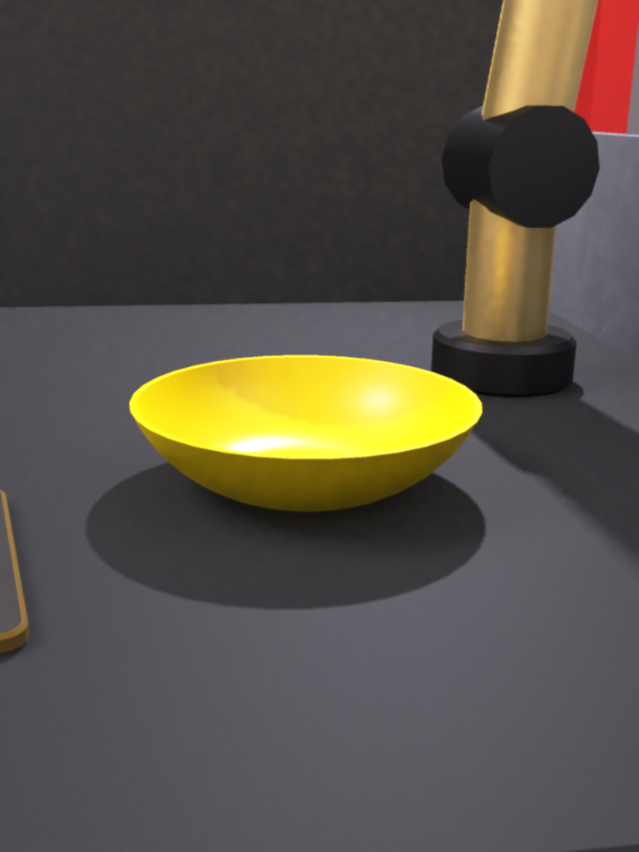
Please determine whether the spot at <552, 159> is closer to the camera than the spot at <311, 497>. Return a boolean.
Answer: false
What is the distance between the camera and the bowl at pixel <305, 424>? A rough figure will do.
Answer: Estimated at 56 centimetres.
What's the depth to the spot at <387, 770>? A rough figure will do.
Answer: Approximately 29 centimetres.
please estimate depth for the spot at <541, 302>
A rough figure will do.
Answer: Approximately 66 centimetres.
